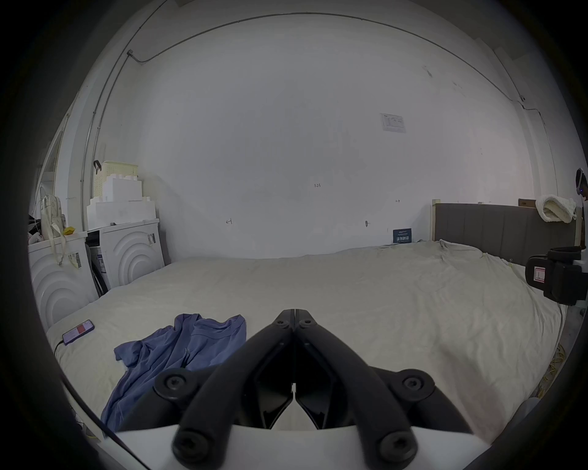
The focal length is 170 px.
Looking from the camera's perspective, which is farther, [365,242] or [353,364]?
[365,242]

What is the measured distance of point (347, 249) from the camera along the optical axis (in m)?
1.174

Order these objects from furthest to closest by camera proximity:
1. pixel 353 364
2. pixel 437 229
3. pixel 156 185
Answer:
pixel 156 185, pixel 437 229, pixel 353 364

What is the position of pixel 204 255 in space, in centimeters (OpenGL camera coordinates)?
(-70.1, -15.2, -123.2)

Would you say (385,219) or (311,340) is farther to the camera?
(385,219)

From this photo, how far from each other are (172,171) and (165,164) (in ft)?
0.381

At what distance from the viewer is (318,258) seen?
1.035 meters

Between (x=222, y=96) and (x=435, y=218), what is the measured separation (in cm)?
195.4

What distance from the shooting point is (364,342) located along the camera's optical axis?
0.332 metres

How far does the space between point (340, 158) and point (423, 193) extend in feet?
2.416

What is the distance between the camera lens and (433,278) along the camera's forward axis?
548mm

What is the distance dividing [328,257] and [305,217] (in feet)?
1.054

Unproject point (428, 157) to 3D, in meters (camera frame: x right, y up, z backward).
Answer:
(1.117, 0.654, -1.063)

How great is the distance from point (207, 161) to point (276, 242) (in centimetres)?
81.2

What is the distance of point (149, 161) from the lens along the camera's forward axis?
3.704 feet

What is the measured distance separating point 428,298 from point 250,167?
122.7cm

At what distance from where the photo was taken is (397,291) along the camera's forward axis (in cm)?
52.4

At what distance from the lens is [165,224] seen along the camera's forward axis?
1211 mm

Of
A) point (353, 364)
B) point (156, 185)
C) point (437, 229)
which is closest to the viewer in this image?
point (353, 364)

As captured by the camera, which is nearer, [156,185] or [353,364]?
[353,364]

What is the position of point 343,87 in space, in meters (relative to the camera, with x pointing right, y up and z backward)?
(0.382, 1.162, -1.004)

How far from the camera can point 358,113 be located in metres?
1.041

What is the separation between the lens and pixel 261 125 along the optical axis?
1.082m
